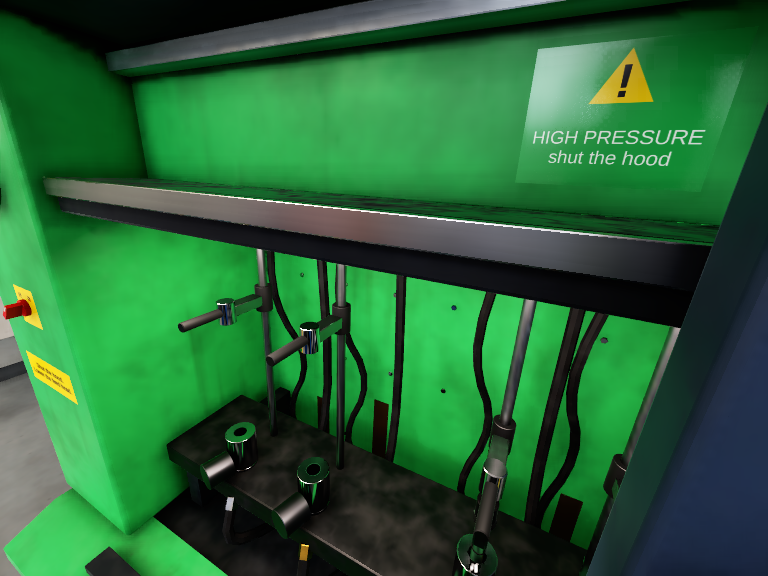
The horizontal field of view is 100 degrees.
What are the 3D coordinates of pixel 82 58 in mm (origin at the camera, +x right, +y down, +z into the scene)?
(-437, -332, 470)

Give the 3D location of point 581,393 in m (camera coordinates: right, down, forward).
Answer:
(0.361, 0.193, 0.593)

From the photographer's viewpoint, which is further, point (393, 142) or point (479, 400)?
point (479, 400)

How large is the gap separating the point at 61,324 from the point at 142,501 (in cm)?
42.1

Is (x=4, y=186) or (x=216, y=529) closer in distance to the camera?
(x=4, y=186)

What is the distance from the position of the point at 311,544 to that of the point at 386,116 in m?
0.661

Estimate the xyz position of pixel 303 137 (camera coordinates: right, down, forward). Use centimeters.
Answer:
(-10.2, -19.0, 41.0)

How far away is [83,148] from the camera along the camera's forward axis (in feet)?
1.606

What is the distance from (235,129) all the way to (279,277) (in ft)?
1.481

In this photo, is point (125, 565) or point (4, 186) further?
point (125, 565)

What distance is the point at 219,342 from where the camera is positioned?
30.57 inches

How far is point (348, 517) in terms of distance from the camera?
57.0 cm

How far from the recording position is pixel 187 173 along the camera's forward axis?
1.721 ft

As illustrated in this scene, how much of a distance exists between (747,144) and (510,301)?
0.389 metres

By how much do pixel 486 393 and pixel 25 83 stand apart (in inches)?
32.65

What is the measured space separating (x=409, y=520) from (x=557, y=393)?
1.110 ft

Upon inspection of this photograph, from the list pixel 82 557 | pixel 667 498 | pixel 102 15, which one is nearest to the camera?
pixel 667 498

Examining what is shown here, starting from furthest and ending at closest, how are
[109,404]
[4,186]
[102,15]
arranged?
[109,404]
[4,186]
[102,15]

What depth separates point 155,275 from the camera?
61.7 centimetres

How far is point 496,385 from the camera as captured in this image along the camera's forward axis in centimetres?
66.4

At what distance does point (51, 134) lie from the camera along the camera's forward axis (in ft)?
1.497

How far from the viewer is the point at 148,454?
67.1 cm

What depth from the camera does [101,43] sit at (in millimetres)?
485
